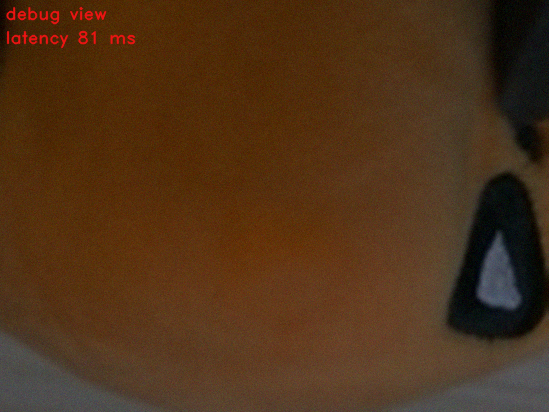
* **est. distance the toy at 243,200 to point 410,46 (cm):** 2.1
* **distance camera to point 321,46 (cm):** 8.0
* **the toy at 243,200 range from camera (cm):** 8.3
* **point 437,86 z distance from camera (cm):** 8.2
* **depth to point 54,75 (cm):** 8.6
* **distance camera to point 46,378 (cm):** 26.1
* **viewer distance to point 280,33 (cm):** 8.0
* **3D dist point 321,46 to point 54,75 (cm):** 2.6
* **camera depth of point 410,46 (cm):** 8.1
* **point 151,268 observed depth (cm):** 8.7
